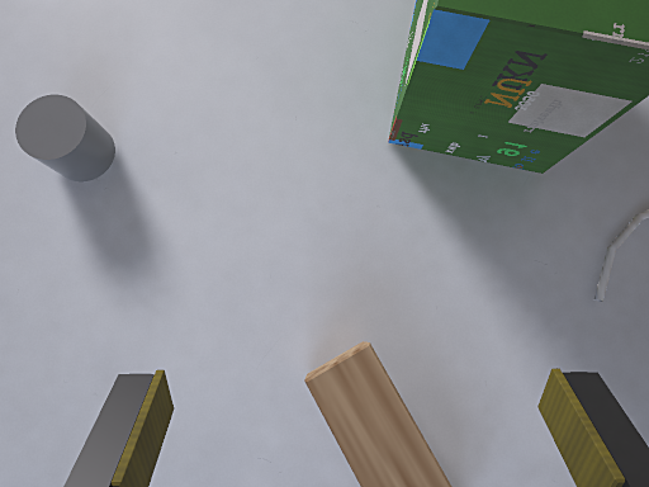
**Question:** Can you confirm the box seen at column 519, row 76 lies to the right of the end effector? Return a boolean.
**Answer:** true

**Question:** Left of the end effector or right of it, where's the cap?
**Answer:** Left, judging by the image.

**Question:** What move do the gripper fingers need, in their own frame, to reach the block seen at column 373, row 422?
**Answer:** To get to the block seen at column 373, row 422: 0.010m to the right, 0.053m down and 0.029m forward.

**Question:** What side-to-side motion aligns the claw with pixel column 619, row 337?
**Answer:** That's 0.132m to the right.

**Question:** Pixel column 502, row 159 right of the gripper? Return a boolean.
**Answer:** true

